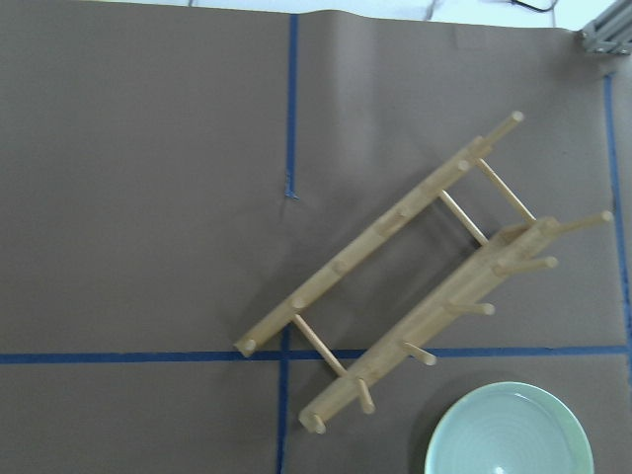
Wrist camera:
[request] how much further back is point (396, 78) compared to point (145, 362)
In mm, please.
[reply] About 80 millimetres.
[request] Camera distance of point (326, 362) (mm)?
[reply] Roughly 500 millimetres from the viewpoint.
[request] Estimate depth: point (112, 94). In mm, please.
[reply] That's 525 millimetres.
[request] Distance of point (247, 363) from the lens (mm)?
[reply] I'd say 492 millimetres.
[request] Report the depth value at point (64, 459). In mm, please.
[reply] Depth: 464 millimetres.
